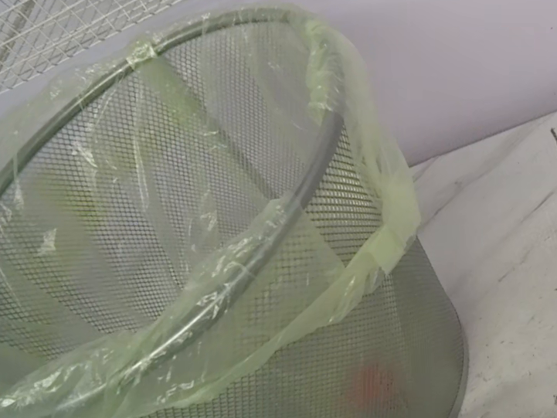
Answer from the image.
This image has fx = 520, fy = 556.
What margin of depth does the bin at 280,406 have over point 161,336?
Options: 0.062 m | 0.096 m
0.062 m
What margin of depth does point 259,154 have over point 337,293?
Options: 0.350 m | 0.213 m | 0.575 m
0.213 m
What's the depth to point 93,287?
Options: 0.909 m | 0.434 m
0.434 m
